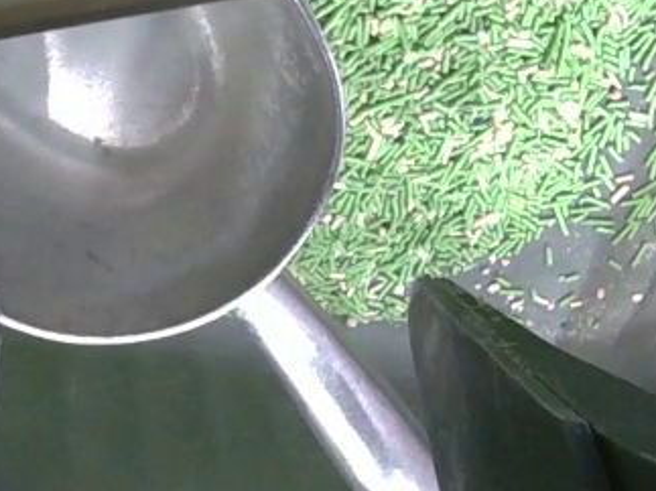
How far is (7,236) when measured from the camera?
165 millimetres

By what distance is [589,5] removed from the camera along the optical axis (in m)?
0.21

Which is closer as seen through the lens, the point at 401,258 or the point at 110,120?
the point at 110,120

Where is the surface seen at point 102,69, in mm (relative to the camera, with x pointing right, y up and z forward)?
(-47, 36, 176)

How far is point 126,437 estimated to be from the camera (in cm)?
20.4

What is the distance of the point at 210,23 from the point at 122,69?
0.070 feet

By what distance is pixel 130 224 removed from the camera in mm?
176

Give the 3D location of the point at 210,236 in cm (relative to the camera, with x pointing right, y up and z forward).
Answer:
(-2.3, 0.2, 17.0)

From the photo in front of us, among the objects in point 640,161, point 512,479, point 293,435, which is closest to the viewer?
point 512,479

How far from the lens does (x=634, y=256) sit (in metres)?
0.28

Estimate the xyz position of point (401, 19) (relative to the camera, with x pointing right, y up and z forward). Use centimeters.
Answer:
(1.6, 5.1, 19.6)

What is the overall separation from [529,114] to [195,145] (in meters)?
0.09

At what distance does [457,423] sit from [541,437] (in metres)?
0.03

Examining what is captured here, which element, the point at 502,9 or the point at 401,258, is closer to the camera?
the point at 502,9

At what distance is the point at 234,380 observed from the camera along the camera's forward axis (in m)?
0.23

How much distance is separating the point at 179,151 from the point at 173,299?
3.3 cm

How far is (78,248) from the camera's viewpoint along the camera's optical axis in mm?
171

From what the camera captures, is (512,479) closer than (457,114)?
Yes

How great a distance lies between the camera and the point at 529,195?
24.9 cm

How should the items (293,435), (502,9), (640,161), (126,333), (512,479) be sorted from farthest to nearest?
(640,161) > (293,435) > (502,9) > (126,333) > (512,479)

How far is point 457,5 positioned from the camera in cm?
20.1

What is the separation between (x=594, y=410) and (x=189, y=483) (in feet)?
0.43

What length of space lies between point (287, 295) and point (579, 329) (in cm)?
14.7
